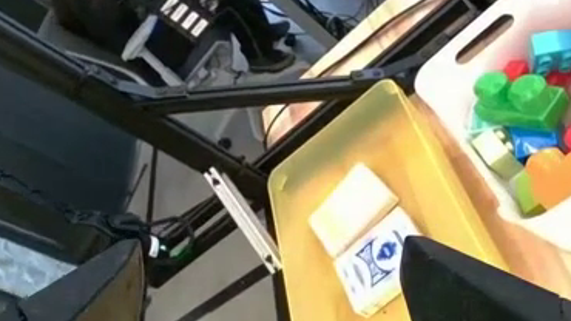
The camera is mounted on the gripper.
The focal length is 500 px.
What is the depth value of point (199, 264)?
2.38m

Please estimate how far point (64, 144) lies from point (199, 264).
1.34m

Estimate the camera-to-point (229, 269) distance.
2.19m

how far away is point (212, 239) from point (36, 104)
2.78m

